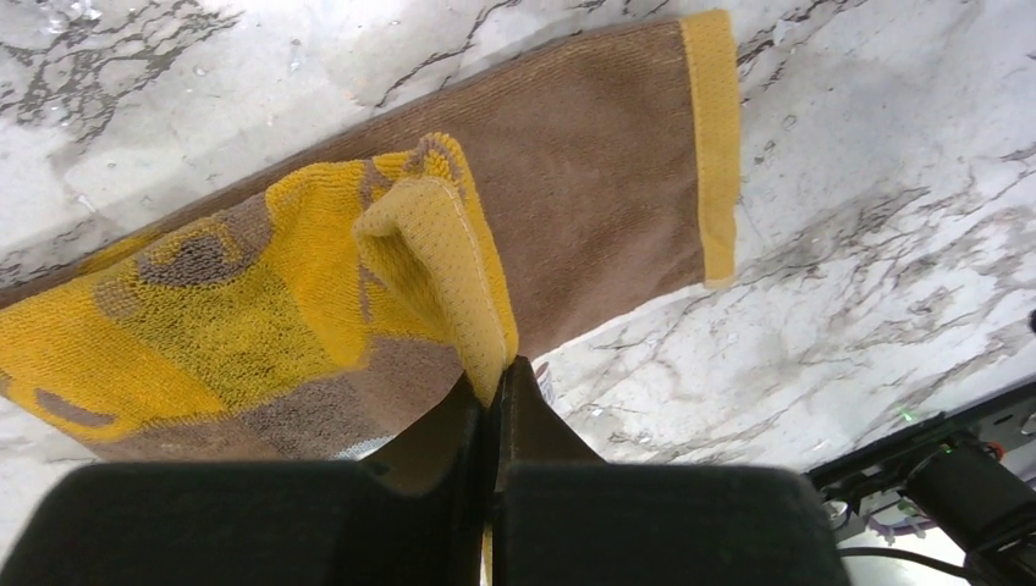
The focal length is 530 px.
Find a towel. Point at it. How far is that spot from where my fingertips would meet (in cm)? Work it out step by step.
Where the fingertips would meet: at (496, 365), depth ≈ 14.9 cm
Towel: at (275, 324), depth ≈ 19.1 cm
Ahead = object depth - fingertip depth = 19.1 - 14.9 = 4.2 cm
Right of the fingertips ≈ -8.2 cm
Down from the fingertips ≈ -1.0 cm
Total distance = sqrt(ahead^2 + right^2 + down^2) = sqrt(4.2^2 + (-8.2)^2 + (-1.0)^2) = 9.3 cm
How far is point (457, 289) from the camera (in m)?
0.110
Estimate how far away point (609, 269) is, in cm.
22.3
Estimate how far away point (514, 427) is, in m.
0.091
